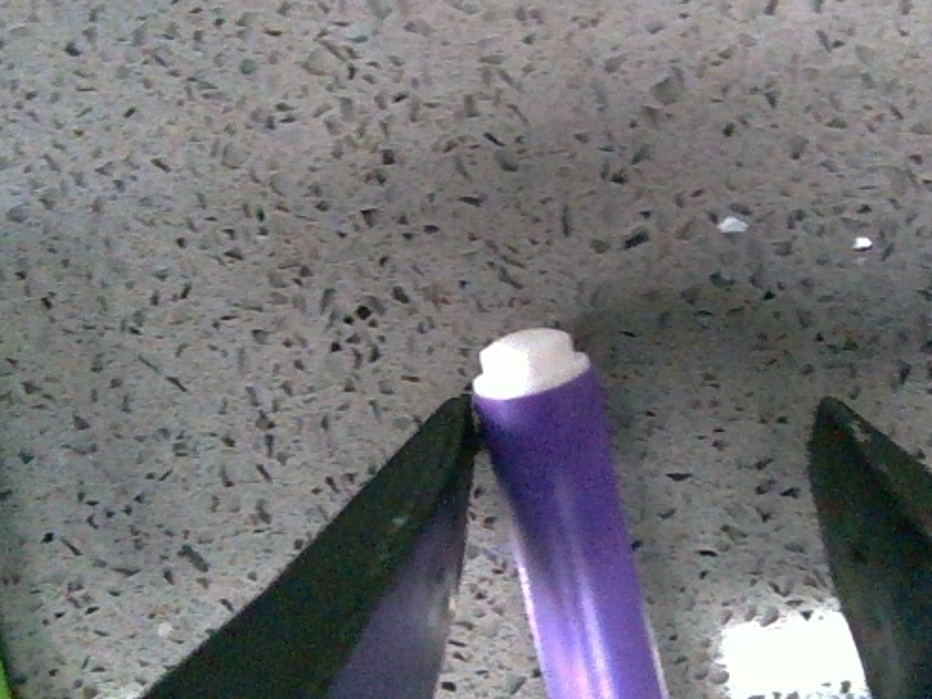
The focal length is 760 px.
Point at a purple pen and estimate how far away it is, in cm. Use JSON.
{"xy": [538, 398], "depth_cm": 9.0}
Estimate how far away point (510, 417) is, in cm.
9.1
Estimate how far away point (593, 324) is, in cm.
10.5
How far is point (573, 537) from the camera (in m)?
0.09
